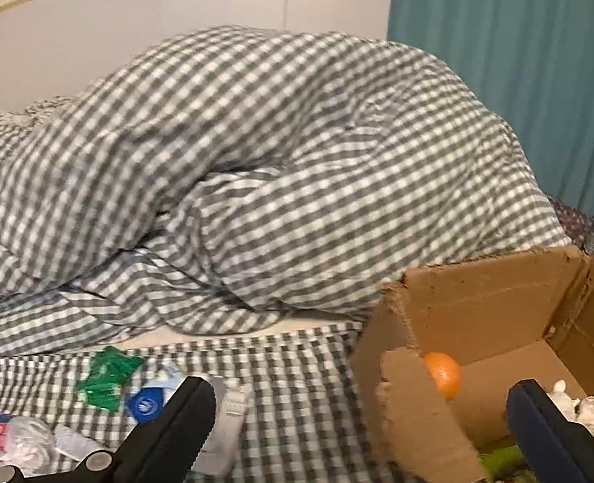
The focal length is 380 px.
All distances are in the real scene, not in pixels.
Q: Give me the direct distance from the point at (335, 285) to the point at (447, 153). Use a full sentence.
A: The direct distance between the point at (335, 285) and the point at (447, 153) works out to 0.206 meters.
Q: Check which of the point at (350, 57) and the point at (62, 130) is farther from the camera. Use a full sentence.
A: Comparing the point at (350, 57) with the point at (62, 130), the object at greater depth is the point at (350, 57).
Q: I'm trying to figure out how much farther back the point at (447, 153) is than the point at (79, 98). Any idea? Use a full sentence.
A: Depth-wise, the point at (447, 153) exceeds the point at (79, 98) by 0.090 meters.
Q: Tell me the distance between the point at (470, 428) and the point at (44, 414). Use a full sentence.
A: The vector from the point at (470, 428) to the point at (44, 414) has a length of 0.469 meters.
